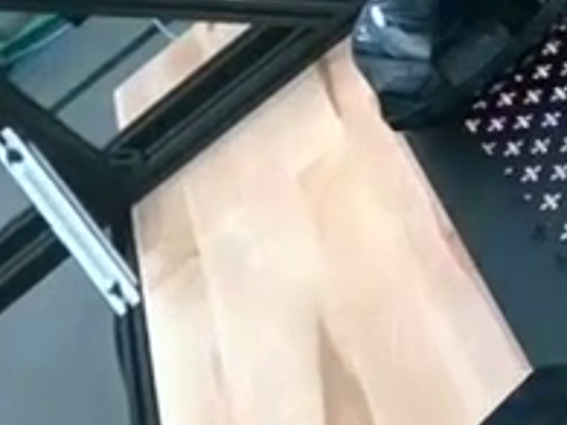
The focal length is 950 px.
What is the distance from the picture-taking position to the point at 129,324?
2.331 ft

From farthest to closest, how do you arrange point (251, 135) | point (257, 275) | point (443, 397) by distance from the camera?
point (251, 135)
point (257, 275)
point (443, 397)

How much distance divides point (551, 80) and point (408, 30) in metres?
0.054

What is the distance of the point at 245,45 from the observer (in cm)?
79.3

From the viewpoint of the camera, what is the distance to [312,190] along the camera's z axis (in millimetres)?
658

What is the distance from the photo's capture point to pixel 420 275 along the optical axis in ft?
1.773

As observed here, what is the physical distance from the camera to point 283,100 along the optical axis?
0.750 meters

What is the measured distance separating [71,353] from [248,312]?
1.768 meters

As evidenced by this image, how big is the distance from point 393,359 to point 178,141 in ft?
1.078

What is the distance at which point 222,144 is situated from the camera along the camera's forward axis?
2.537 feet

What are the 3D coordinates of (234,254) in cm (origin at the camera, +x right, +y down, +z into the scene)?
(-3.0, 2.9, 67.6)

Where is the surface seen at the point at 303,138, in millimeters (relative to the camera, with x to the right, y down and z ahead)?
(17, -53, 702)

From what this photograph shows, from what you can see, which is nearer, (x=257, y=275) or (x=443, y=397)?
(x=443, y=397)

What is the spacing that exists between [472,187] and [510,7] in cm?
6.3

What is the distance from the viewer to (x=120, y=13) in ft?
2.304

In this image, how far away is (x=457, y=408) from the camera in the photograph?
46.6 centimetres

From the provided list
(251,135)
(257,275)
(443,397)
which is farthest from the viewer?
(251,135)

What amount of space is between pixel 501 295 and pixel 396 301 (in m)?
0.263

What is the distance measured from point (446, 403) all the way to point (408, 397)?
0.026 meters

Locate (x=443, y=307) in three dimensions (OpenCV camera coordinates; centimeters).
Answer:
(8.6, 5.2, 51.3)

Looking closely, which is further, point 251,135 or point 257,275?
point 251,135

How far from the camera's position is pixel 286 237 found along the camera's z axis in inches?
25.46
